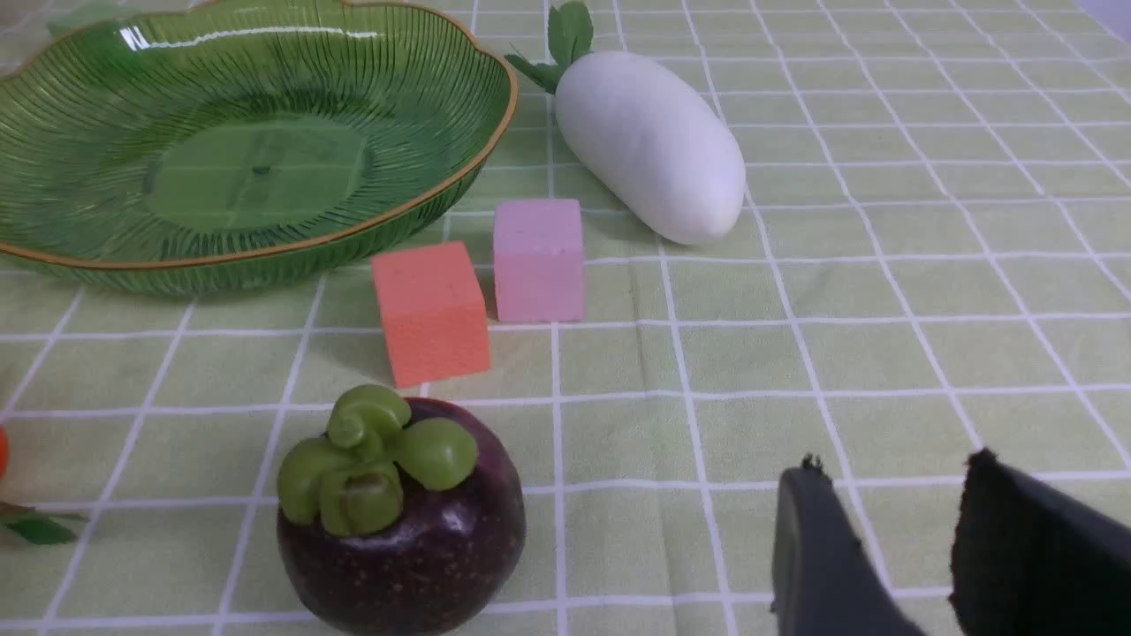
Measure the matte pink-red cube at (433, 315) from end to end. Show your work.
True size ≈ 4.8 cm
Edges: (420, 247), (446, 377)
Apparent size = sqrt((446 - 420)^2 + (377 - 247)^2) = 133 px
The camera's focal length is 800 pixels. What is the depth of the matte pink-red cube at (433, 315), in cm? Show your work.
Distance = focal length * true size / apparent size = 800 * 4.8 / 133 = 28.9 cm
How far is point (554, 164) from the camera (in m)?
0.400
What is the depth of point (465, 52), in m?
0.407
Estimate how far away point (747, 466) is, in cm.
26.7
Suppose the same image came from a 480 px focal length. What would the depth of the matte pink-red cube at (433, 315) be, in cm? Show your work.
Distance = focal length * true size / apparent size = 480 * 4.8 / 133 = 17.3 cm
